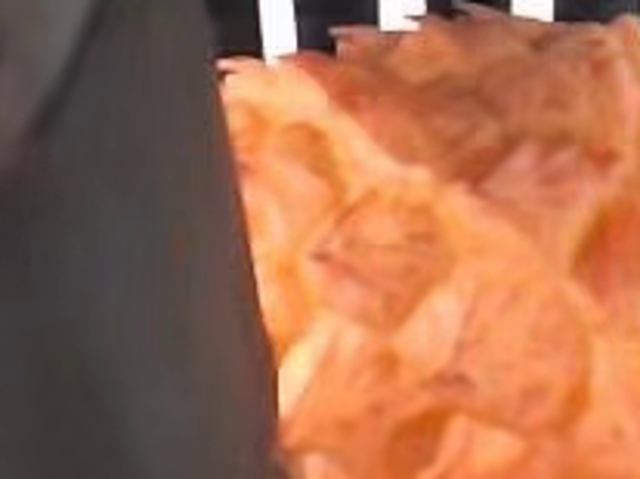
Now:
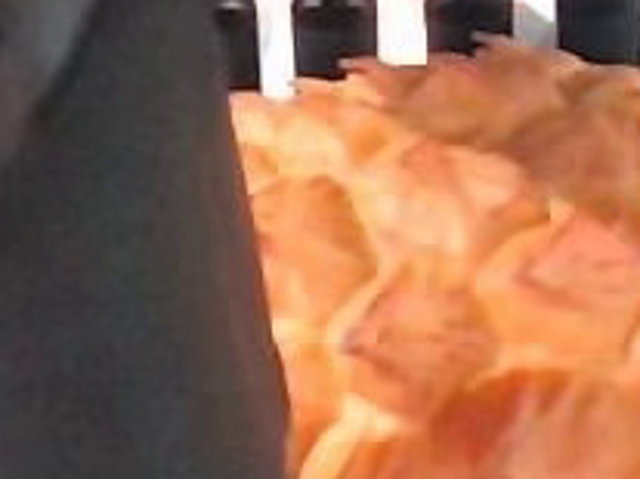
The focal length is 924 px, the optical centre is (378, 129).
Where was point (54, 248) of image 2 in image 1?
on the gripper
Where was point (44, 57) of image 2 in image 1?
on the gripper
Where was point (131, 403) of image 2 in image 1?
on the gripper
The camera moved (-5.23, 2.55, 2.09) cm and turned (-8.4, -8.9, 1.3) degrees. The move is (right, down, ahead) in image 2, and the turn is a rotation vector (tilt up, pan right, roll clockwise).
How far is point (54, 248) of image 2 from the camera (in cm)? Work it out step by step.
Match in image 1: it moves with the camera, so can't triangulate
Depth: about 5.0 cm
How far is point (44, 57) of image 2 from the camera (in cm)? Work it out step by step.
Match in image 1: it moves with the camera, so can't triangulate
Depth: about 4.6 cm
